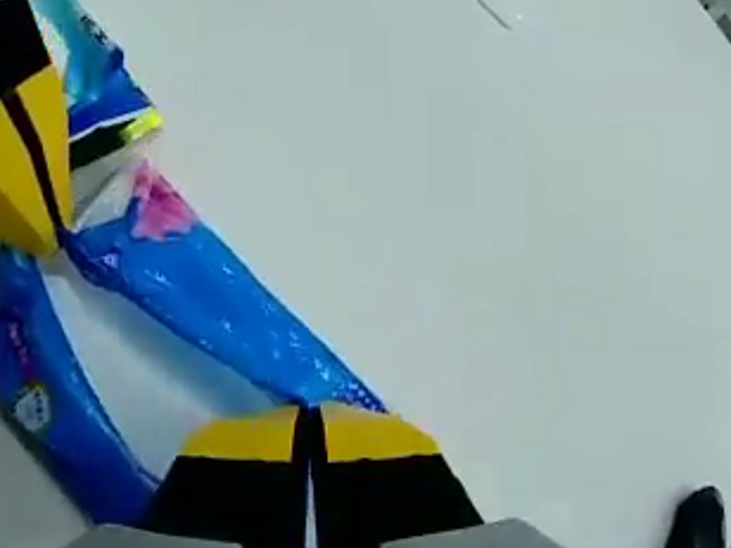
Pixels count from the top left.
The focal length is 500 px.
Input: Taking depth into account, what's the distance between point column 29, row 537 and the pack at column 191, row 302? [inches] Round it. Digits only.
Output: 5
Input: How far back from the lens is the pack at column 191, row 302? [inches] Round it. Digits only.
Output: 5
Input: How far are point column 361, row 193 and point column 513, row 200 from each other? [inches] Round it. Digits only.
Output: 4
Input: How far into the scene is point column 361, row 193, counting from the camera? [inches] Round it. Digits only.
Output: 9
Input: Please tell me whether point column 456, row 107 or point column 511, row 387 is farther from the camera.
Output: point column 456, row 107
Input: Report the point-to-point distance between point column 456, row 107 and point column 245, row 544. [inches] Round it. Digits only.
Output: 10
